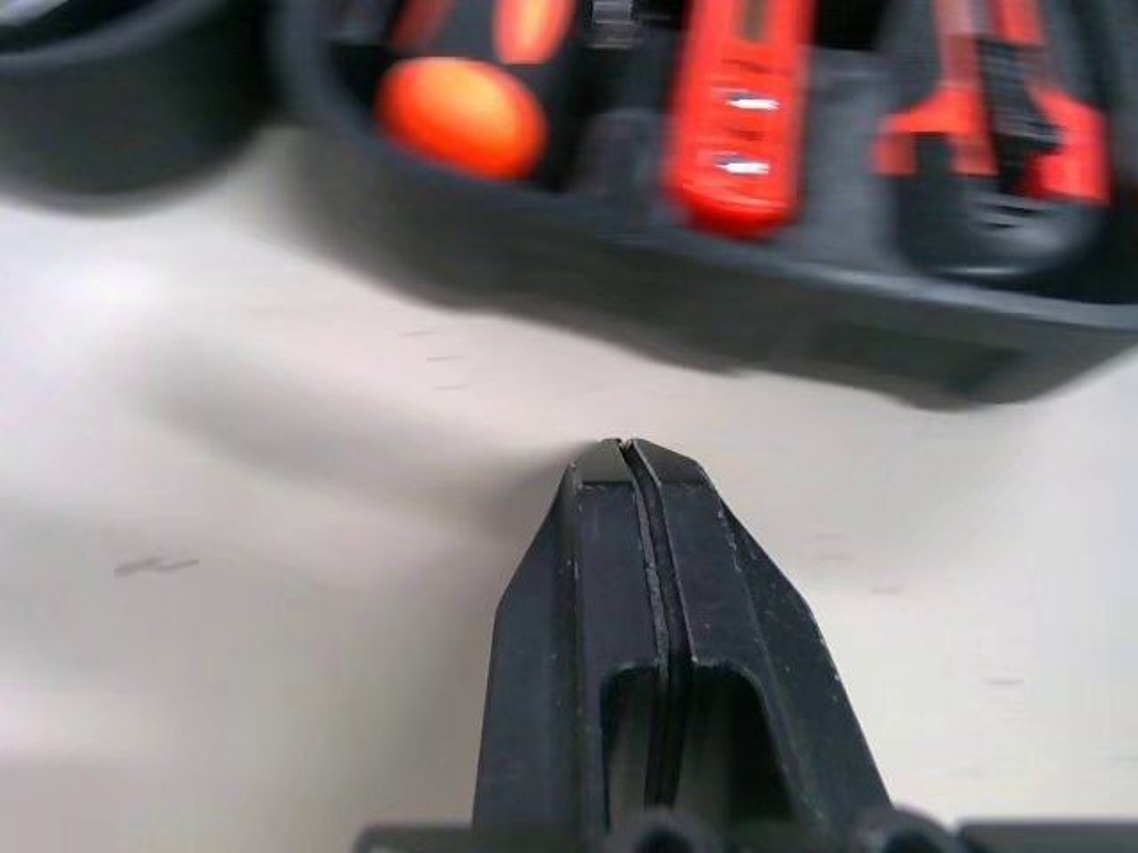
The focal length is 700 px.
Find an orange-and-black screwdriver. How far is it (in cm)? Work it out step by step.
Pixel: (475, 96)
Endpoints: (377, 89), (573, 89)
Size in the image = 573 - 377 = 196 px
Actual size: about 3.0 cm
Depth = focal length * actual size / size in the image = 700 * 3.0 / 196 = 10.7 cm
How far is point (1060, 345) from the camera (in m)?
0.10
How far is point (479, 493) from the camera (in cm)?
10.2
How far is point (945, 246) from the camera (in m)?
0.10
